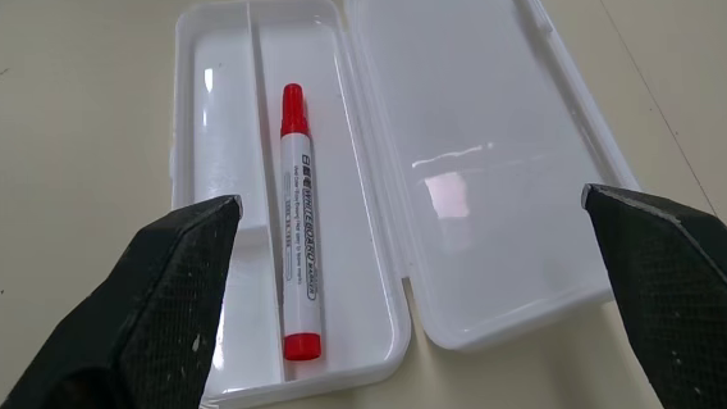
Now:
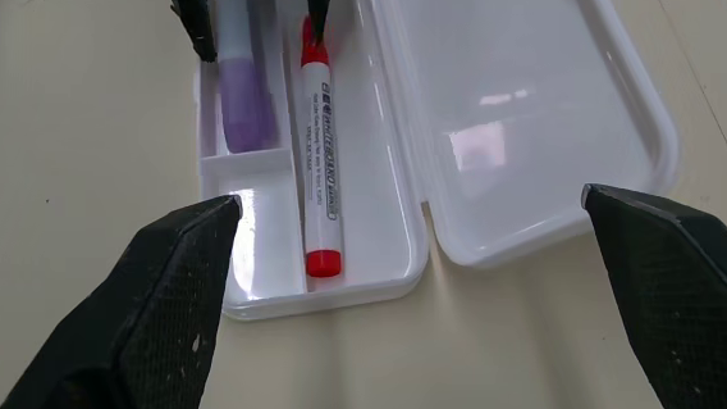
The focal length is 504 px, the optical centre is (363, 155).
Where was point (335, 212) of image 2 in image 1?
[315, 291]
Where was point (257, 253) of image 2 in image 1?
[234, 338]
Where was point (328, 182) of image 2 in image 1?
[308, 260]
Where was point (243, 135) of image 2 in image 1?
hidden
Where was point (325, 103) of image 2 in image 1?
[306, 176]
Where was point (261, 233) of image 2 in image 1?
[235, 319]
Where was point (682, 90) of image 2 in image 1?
[661, 150]
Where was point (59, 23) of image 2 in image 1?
[34, 98]
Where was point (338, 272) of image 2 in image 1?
[318, 356]
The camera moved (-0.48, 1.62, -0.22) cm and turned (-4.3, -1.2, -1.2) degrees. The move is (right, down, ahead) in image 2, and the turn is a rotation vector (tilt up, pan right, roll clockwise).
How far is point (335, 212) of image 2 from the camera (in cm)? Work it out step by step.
Match in image 1: (315, 291)
Lens distortion: small
Corrected for the turn = (315, 291) rotated by (4.3, 1.2, 1.2) degrees = (324, 250)
Disparity in y = 250 − 212 = 38 px
Pixels from centre = 250 − 155 = 95 px
Depth = (focal length × move down − pixels from centre × move ahead) ÷ disparity = (504 × 1.62 − 95 × (-0.22)) ÷ 38 = (816.48 − (-20.9)) ÷ 38 = 837.38 ÷ 38 = 22.0 cm
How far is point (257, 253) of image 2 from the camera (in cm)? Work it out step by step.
Match in image 1: (234, 338)
Lens distortion: small
Corrected for the turn = (234, 338) rotated by (4.3, 1.2, 1.2) degrees = (245, 293)
Disparity in y = 293 − 253 = 40 px
Pixels from centre = 293 − 155 = 138 px
Depth = (focal length × move down − pixels from centre × move ahead) ÷ disparity = (504 × 1.62 − 138 × (-0.22)) ÷ 40 = (816.48 − (-30.36)) ÷ 40 = 846.84 ÷ 40 = 21.2 cm
